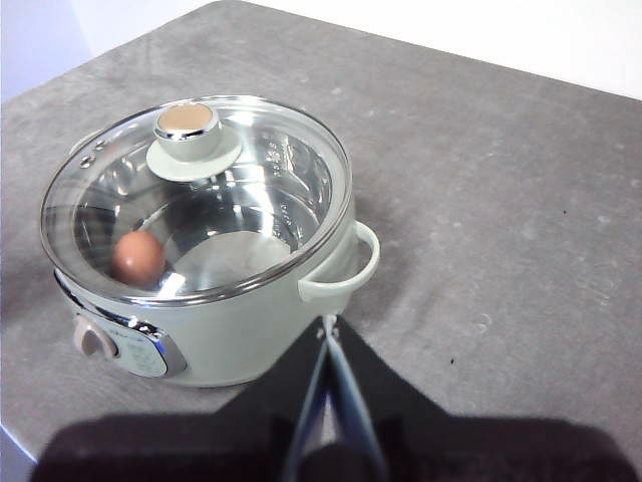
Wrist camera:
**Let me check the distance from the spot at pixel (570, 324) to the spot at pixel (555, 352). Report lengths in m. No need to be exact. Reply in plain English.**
My estimate is 0.04 m.

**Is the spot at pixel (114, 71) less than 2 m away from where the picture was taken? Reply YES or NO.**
YES

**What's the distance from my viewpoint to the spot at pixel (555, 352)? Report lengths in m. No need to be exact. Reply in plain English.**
Its depth is about 0.40 m.

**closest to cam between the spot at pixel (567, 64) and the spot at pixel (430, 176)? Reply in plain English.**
Pretty sure it's the spot at pixel (430, 176).

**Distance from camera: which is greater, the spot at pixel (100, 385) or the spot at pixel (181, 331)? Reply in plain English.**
the spot at pixel (100, 385)

